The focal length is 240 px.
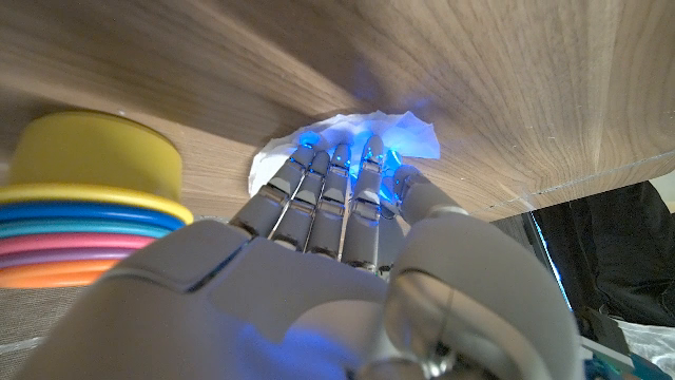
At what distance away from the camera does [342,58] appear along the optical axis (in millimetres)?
91

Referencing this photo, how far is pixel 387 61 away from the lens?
0.095 meters

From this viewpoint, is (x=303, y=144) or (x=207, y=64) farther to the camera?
(x=303, y=144)

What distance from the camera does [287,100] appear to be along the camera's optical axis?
0.340 feet

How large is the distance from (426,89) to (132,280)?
0.121 meters

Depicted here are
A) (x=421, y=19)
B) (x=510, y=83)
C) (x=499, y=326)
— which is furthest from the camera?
(x=510, y=83)

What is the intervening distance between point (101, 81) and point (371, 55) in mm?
99

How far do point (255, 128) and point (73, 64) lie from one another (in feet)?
0.199

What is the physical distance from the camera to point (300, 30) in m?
0.080

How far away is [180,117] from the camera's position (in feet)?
0.337

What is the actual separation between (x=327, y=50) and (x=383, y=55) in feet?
0.072

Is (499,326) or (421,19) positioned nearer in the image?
(499,326)

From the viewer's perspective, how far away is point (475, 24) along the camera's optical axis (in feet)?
0.289

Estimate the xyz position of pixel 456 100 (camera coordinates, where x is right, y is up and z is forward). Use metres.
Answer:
(0.058, 0.046, 0.119)

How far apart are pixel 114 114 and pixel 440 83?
5.53 inches

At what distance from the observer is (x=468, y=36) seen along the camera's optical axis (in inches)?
3.59

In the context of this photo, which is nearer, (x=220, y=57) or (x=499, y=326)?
(x=499, y=326)

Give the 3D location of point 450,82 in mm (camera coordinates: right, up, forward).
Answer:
(50, 49, 108)

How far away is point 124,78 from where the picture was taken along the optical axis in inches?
3.36

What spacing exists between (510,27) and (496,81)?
0.025m

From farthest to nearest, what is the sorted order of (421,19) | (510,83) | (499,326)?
(510,83) → (421,19) → (499,326)

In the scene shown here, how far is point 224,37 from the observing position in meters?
0.079

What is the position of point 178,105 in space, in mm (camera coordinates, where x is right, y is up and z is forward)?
(-67, 36, 98)
